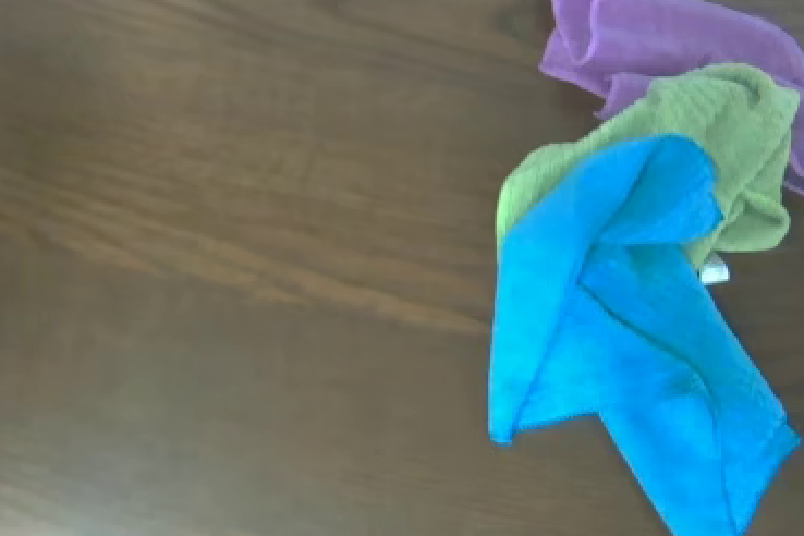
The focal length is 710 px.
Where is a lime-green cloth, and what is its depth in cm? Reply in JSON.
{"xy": [717, 105], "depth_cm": 43.6}
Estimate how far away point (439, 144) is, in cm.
51.1
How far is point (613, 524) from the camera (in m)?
0.44
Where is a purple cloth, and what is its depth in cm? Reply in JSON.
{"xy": [635, 33], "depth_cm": 48.6}
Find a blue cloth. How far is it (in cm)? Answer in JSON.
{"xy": [615, 347], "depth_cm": 42.8}
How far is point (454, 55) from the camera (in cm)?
53.0
